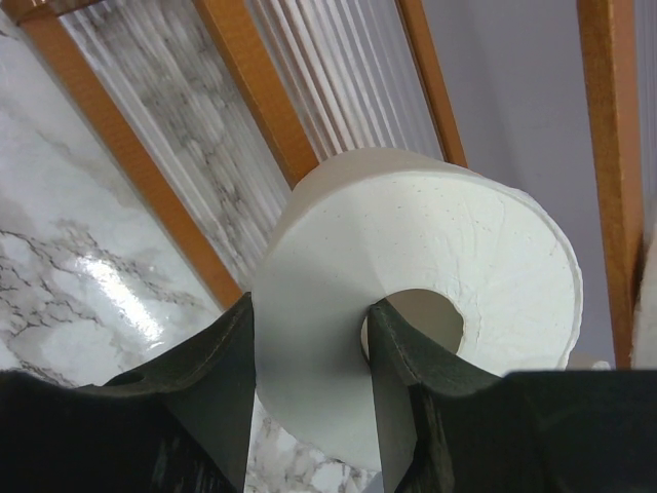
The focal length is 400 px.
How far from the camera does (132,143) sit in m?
0.284

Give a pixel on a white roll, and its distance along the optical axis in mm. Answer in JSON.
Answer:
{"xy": [411, 267], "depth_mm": 125}

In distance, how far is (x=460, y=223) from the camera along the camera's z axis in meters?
0.121

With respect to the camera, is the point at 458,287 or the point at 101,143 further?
the point at 101,143

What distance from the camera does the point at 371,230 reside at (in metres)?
0.121

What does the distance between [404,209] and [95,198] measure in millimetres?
263

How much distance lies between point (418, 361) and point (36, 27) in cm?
29.6

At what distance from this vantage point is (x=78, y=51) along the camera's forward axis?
0.258 metres

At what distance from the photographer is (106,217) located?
300mm

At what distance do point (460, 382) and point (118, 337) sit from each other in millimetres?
316

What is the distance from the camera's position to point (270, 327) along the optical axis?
0.421 feet

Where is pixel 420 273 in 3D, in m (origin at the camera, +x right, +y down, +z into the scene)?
(0.028, 0.008, 0.126)

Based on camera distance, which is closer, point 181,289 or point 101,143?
point 101,143

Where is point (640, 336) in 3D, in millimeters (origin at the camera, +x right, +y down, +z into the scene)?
(138, 39, 178)

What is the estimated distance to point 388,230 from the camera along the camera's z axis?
12.1 centimetres

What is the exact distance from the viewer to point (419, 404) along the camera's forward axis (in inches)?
2.31

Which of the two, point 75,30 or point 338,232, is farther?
point 75,30

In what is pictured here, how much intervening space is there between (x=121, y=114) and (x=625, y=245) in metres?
0.323
